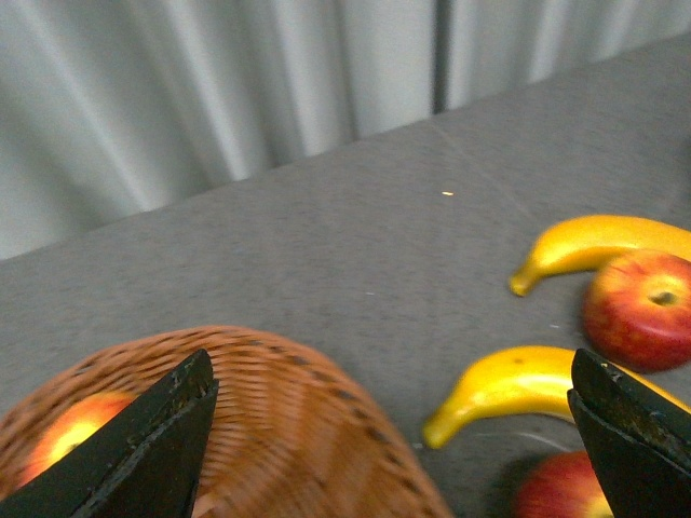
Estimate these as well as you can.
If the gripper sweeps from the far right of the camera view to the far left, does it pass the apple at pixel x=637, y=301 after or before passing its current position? before
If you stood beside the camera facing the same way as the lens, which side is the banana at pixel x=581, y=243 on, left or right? right
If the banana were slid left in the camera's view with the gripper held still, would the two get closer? yes
